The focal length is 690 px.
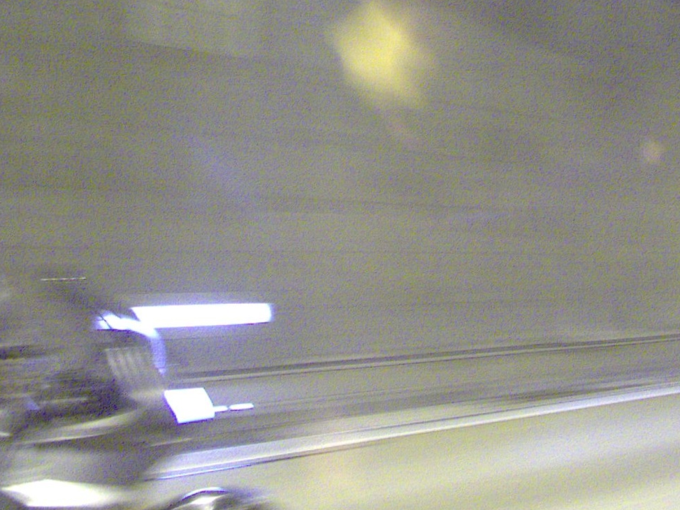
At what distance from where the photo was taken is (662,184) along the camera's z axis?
9.41m

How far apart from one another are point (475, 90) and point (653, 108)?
126 inches

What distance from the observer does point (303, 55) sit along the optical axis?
6.75 metres

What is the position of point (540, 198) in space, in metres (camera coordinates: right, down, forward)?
(2.49, -0.67, 8.36)

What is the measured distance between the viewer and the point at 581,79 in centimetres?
856

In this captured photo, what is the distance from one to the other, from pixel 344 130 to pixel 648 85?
4816 millimetres

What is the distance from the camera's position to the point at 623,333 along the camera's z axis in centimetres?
922

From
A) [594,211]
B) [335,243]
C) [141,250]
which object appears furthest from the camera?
[594,211]

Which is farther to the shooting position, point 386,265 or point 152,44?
point 386,265

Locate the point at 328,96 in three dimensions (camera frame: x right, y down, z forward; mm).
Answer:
(-107, -1537, 6915)

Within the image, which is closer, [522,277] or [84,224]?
[84,224]

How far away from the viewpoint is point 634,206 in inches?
363

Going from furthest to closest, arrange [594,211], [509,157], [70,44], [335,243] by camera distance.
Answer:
[594,211], [509,157], [335,243], [70,44]

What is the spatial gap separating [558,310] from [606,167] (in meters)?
1.96

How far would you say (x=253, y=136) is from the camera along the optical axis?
259 inches

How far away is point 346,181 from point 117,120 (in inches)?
90.0

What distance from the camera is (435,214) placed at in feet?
25.1

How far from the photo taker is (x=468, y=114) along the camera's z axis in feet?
25.3

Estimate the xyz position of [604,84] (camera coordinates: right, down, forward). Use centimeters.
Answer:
(344, -213, 870)

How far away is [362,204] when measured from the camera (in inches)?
284

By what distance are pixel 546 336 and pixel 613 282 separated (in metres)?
1.37

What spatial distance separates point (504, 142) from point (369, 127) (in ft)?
6.12

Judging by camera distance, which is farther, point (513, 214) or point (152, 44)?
point (513, 214)
